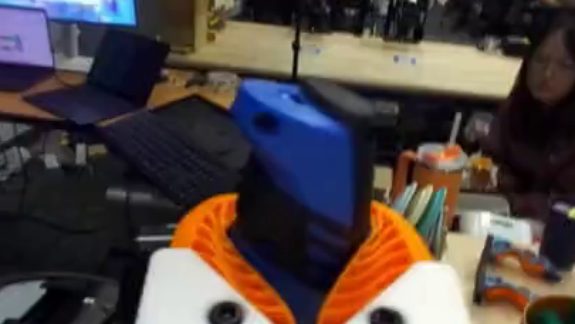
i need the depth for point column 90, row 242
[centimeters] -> About 240 cm
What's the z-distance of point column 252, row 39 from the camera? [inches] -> About 126 in
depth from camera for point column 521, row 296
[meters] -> About 0.73 m
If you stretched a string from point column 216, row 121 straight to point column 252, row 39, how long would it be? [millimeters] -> About 1994 mm
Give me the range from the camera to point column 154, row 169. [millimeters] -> About 1071 mm
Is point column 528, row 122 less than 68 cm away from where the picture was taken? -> No
